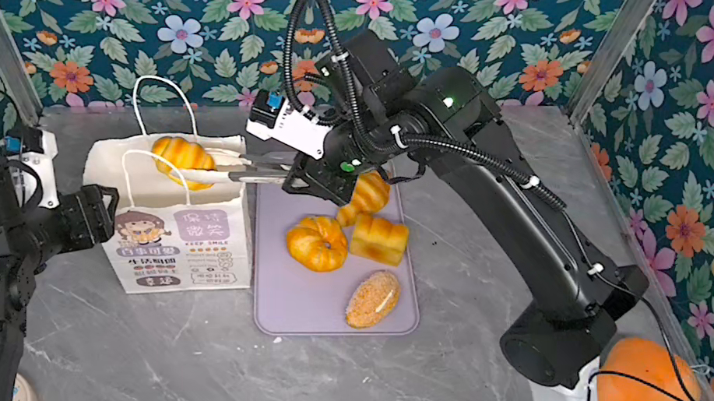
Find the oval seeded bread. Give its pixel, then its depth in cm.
(374, 297), 90.3 cm
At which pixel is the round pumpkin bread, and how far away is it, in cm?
(318, 243), 98.1 cm
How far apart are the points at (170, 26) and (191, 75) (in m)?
0.130
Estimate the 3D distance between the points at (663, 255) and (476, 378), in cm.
43.9
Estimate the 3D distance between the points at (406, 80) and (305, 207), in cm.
54.3
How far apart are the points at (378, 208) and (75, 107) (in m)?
0.703
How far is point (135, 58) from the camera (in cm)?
116.5
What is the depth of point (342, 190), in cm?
63.3
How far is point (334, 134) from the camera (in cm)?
61.7
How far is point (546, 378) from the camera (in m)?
0.534
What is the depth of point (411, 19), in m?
1.099
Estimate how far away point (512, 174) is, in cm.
48.9
